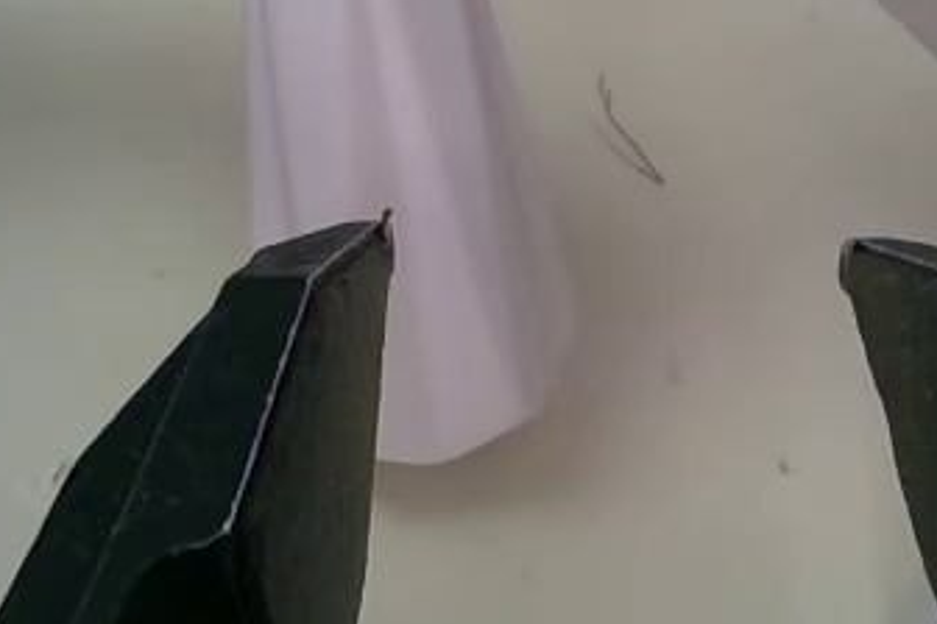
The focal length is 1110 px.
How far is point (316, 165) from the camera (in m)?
0.218
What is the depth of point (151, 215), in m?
0.344
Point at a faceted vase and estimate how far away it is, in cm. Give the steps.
Position in the image: (391, 160)
Edges: (250, 169), (512, 99)
Span in pixels = √((512 − 250)² + (169 − 99)²) = 271 px
True span ≈ 5.6 cm
Distance = focal length × true span / span in pixels = 1110 × 5.6 / 271 = 22.9 cm
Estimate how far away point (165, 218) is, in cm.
34.3
